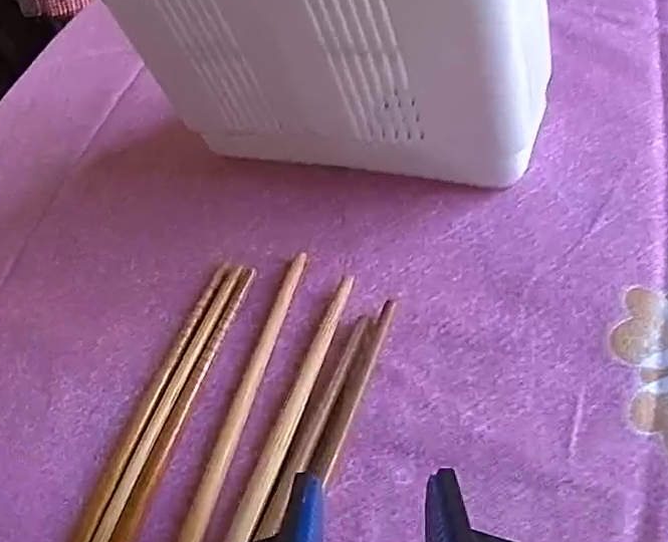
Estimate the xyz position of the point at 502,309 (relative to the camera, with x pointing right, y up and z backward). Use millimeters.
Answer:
(49, -11, -175)

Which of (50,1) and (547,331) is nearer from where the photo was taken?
(547,331)

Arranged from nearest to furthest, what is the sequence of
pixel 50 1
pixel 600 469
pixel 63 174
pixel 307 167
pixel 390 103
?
pixel 600 469 → pixel 390 103 → pixel 307 167 → pixel 63 174 → pixel 50 1

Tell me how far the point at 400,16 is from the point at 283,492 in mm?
130

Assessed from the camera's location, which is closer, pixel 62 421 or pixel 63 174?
pixel 62 421

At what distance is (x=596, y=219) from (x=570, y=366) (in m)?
0.052

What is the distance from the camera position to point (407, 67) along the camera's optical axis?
16.7 centimetres

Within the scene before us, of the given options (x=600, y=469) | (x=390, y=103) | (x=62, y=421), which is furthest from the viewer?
(x=62, y=421)

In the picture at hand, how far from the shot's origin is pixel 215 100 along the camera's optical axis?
8.53 inches

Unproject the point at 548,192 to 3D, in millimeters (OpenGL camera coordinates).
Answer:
(70, 27, -195)

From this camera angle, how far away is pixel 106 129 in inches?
11.79

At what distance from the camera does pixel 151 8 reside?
0.183 m

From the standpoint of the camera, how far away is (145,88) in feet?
1.021

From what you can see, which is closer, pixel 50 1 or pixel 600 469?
pixel 600 469

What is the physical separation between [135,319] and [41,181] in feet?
0.427

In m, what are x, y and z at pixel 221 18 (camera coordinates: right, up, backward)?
(-0.034, 0.077, -0.176)

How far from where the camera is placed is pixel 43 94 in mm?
357

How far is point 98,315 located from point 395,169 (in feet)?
0.402

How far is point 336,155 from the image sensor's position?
8.59 inches

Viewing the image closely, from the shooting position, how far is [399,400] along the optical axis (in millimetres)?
168

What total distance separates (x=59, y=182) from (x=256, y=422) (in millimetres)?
183

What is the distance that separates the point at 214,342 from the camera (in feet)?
0.643

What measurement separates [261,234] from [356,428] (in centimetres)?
8.4
